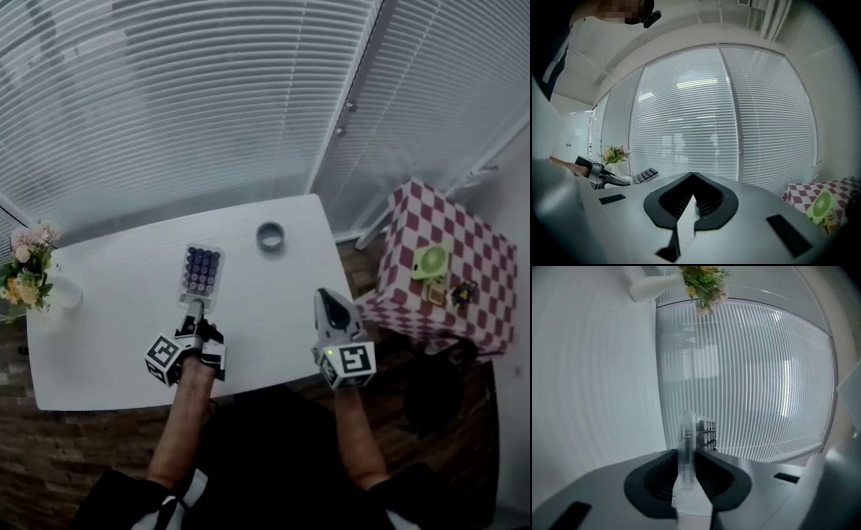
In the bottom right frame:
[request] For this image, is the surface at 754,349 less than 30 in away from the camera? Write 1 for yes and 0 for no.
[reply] 1
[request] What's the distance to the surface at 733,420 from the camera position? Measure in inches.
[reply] The depth is 18.8 in.
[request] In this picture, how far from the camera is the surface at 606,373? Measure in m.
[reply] 0.173 m from the camera.
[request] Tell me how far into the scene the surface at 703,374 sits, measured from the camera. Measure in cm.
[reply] Its depth is about 45.3 cm.
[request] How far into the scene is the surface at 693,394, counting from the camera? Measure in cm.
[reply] Estimated at 47.1 cm.
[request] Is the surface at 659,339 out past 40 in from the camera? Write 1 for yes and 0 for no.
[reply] 0
